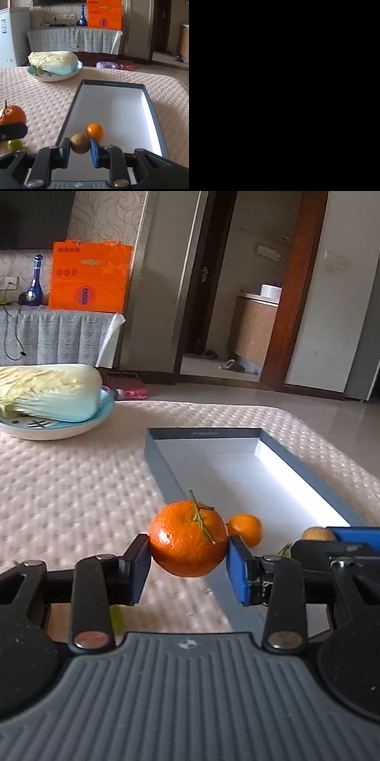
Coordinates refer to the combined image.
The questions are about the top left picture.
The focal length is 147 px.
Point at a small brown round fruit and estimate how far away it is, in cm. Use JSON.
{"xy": [80, 143], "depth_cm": 13.5}
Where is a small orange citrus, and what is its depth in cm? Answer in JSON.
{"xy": [94, 131], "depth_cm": 25.0}
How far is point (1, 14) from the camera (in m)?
1.384
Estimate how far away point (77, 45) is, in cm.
171.6
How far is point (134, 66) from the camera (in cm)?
181.9
